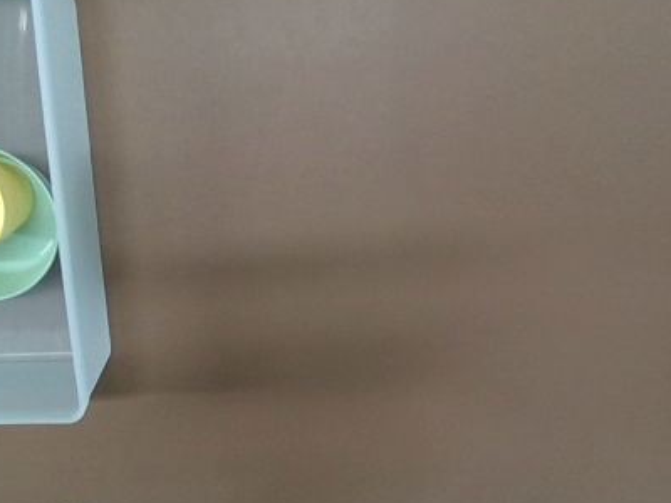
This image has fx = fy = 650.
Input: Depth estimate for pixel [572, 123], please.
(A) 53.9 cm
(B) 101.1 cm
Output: (A)
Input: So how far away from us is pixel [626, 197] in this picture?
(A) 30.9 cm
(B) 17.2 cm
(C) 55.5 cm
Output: (C)
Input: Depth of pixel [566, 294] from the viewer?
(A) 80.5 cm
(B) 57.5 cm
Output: (B)
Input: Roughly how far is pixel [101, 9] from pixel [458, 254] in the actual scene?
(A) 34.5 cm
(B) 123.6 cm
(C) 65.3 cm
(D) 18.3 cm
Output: (A)
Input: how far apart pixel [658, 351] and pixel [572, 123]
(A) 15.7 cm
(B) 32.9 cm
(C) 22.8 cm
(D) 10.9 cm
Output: (C)
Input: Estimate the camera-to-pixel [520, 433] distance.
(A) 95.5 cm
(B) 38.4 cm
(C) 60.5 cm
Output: (C)
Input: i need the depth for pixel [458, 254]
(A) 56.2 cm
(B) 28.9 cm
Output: (A)
